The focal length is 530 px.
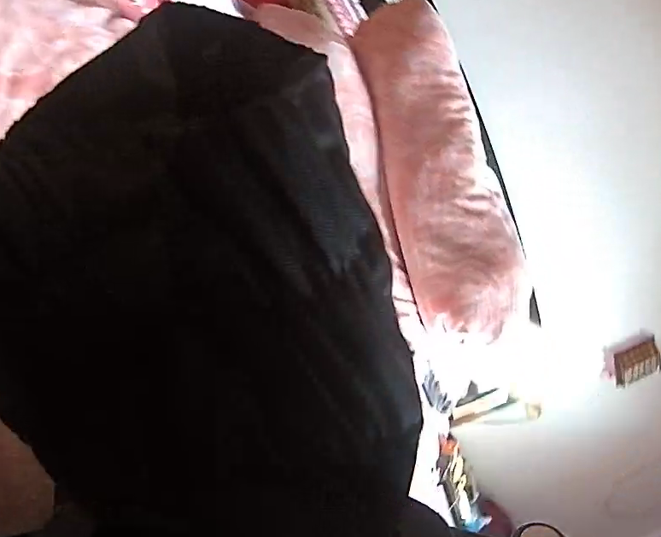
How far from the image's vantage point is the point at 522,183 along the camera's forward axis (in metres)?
1.964

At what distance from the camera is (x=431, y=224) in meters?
0.771

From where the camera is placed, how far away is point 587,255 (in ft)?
6.675

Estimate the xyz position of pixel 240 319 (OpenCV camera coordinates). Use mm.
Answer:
(-14, 8, 83)

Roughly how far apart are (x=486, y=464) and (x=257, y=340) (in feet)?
8.622

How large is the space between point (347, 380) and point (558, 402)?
8.268ft

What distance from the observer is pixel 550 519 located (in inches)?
98.52

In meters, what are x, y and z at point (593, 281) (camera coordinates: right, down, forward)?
(1.152, 0.055, 2.070)

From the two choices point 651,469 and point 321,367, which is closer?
point 321,367

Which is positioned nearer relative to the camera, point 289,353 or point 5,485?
point 289,353

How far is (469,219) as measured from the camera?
2.586 ft

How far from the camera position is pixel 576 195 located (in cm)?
195.9

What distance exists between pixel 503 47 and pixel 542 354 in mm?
1300

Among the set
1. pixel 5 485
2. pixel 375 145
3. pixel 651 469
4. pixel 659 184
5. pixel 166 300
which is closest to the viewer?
pixel 166 300

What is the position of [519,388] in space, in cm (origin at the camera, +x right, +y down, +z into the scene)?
(87.3, 53.3, 223.4)

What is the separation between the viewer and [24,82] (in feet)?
0.966

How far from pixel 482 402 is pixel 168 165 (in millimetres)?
2357

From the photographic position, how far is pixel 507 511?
2.488 m

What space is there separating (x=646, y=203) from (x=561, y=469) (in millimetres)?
1368

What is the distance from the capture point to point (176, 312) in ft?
0.264

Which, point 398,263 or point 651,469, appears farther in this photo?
point 651,469

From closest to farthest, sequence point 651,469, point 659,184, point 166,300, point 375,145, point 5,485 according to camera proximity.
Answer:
point 166,300, point 5,485, point 375,145, point 659,184, point 651,469
